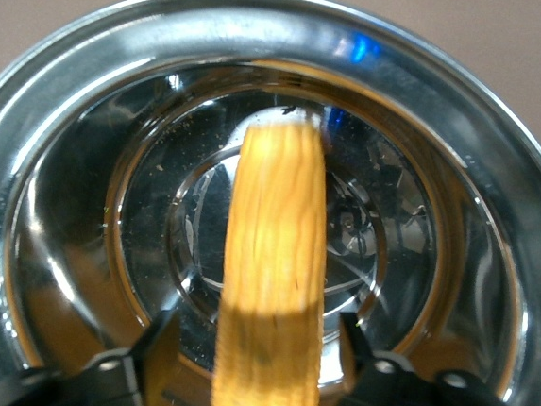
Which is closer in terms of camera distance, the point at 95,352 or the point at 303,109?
the point at 303,109

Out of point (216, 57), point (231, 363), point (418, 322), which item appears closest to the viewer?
point (216, 57)

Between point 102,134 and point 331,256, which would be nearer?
point 102,134

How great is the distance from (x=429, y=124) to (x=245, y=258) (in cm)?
8.8

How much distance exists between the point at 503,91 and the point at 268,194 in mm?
164

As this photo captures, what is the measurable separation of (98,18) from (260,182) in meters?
0.079

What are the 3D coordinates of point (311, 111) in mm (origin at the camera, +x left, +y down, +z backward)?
(-19, -43, -171)

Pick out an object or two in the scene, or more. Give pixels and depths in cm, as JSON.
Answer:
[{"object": "pot", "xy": [509, 251], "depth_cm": 12.1}, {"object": "corn", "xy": [271, 279], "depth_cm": 15.1}]

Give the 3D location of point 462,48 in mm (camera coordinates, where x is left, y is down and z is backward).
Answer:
(-113, -91, -207)

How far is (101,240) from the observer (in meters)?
0.200

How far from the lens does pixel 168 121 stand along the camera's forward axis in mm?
178

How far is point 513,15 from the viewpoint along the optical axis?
0.199 meters

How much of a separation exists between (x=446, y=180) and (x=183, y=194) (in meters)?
0.134

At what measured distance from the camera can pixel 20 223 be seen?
0.532 feet

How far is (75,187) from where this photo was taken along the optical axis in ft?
0.578

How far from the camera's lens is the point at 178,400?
19.8 cm

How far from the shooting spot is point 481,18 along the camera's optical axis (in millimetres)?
202

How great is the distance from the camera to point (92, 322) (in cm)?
19.5
